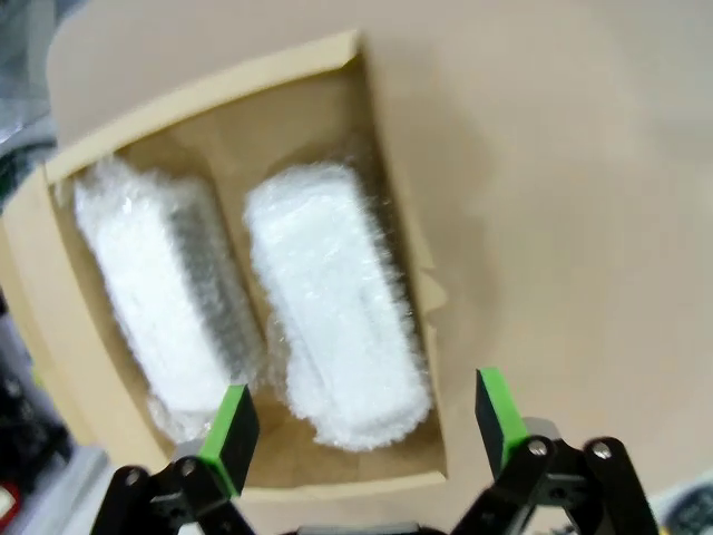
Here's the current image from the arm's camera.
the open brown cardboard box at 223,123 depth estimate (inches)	9.5
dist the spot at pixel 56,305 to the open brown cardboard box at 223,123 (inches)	6.5
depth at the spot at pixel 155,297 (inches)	8.0
